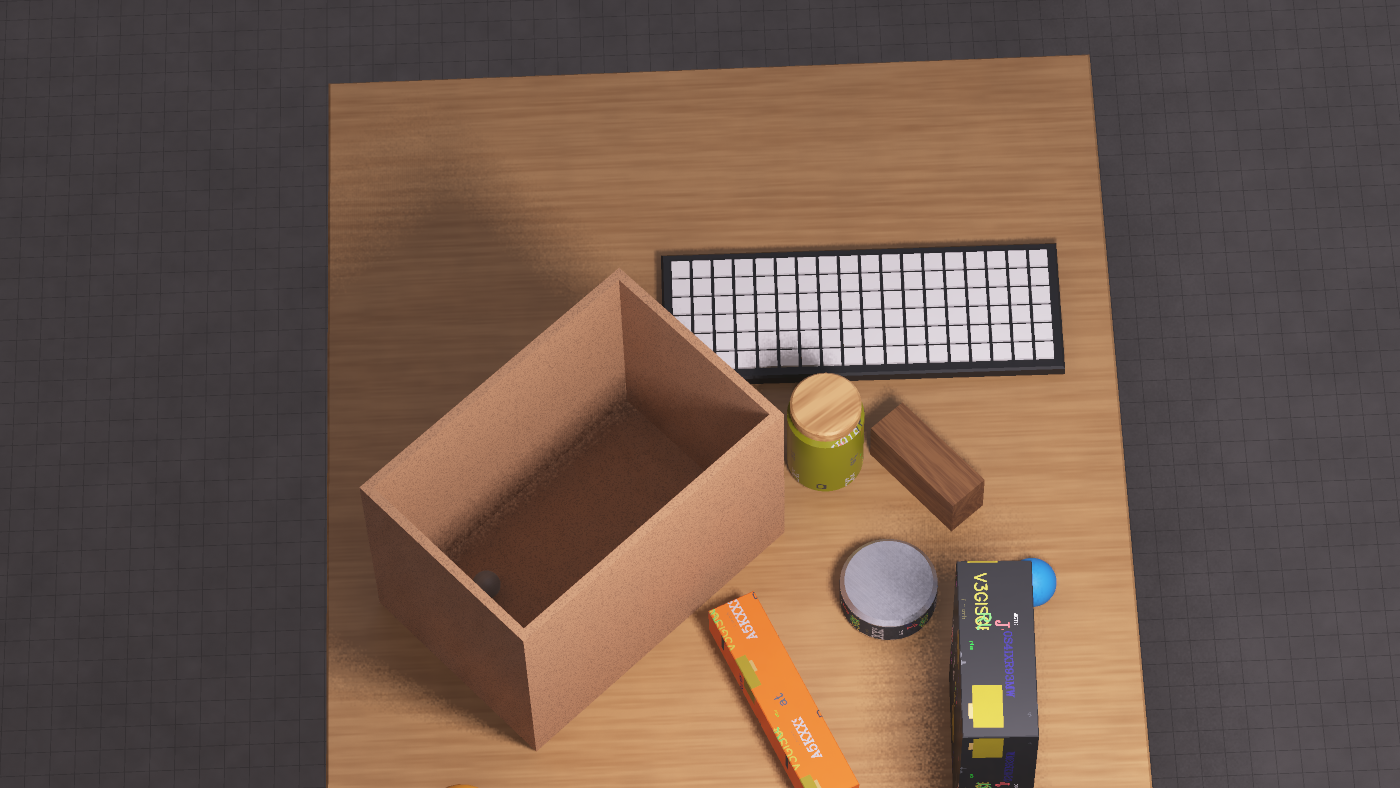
So how far away from us is the block at (927, 466) in this picture, in m? Return JSON.
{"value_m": 4.19}
Determine whether the point at (894, 556) is positioned at a distance of less than 2 m from the camera. Return JSON.
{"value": false}
What distance separates the can at (888, 589) from the camera, in m? Return JSON.
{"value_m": 4.15}
distance from camera to the point at (948, 487), in m? Return JSON.
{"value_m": 4.18}
Between the point at (1158, 563) and the ball at (488, 582), which is at greater depth? Return JSON.
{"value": "point at (1158, 563)"}
How far is it from the ball at (488, 582) over to the point at (576, 358), in m? Return JSON.
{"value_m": 0.21}
